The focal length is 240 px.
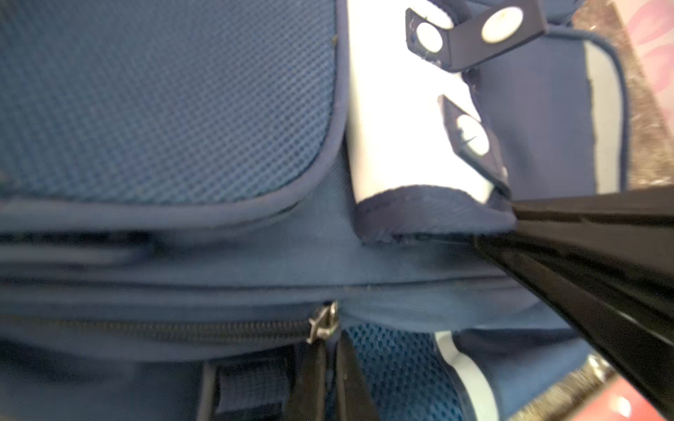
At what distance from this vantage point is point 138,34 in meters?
0.055

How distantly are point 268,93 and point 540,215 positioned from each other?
9.3 cm

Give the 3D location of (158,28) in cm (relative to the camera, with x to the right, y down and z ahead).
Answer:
(-4.1, -4.1, 5.7)

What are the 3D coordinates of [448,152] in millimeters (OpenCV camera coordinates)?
(40, -18, 78)

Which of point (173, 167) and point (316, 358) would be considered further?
point (316, 358)

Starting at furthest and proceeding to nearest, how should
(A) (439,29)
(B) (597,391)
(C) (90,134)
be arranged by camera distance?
1. (B) (597,391)
2. (A) (439,29)
3. (C) (90,134)

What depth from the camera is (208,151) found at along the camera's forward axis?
0.053 meters

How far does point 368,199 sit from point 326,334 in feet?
0.147

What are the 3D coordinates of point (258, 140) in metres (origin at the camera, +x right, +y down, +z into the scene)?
(-0.017, -0.016, 0.057)

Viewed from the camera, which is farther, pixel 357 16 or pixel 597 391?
pixel 597 391

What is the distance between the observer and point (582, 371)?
19.2 cm

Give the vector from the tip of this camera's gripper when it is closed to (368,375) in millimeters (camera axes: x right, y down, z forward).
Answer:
(18, 16, 7)

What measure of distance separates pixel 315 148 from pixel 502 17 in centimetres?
11.0

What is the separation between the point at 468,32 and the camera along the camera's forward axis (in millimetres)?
107

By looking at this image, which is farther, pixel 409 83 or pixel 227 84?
pixel 409 83

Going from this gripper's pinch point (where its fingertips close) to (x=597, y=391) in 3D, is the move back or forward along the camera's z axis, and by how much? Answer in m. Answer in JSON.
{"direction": "forward", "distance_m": 0.097}

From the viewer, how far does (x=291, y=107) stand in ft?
0.205

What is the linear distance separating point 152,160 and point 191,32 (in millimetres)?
33

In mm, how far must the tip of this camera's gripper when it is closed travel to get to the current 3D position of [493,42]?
140

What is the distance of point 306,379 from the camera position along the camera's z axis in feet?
0.227

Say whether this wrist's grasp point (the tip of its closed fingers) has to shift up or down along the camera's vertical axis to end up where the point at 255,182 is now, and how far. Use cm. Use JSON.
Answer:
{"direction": "up", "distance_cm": 5.7}

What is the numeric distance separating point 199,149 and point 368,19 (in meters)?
0.078

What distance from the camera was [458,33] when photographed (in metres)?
0.108

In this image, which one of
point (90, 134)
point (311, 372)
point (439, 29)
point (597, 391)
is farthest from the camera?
point (597, 391)

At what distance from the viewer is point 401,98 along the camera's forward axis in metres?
0.081

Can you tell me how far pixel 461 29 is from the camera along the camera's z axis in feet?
0.353
